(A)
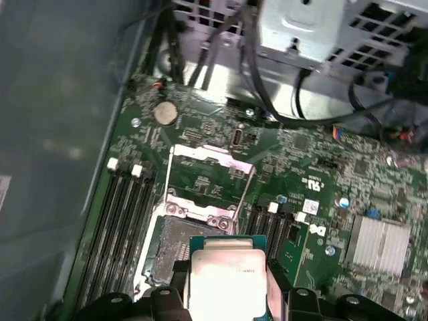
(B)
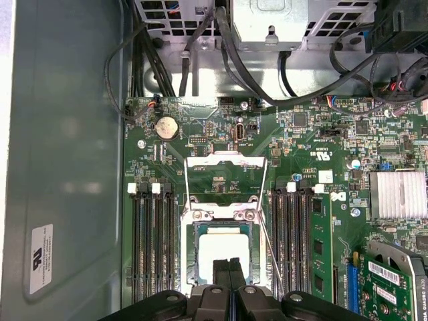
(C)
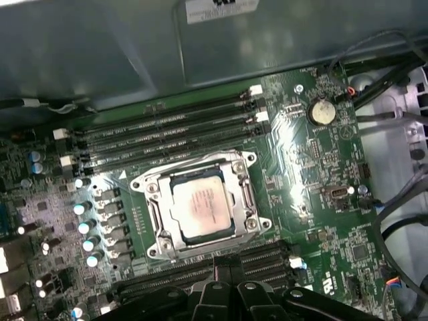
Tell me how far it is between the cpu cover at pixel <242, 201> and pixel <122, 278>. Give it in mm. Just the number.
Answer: 114
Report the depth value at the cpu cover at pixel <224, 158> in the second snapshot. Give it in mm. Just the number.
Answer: 242
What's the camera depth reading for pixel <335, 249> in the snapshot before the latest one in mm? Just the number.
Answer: 238
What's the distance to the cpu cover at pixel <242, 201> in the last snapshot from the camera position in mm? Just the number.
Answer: 210
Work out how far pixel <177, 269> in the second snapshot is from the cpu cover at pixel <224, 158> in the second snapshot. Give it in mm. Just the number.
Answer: 108
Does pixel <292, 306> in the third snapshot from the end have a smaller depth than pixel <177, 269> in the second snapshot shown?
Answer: yes
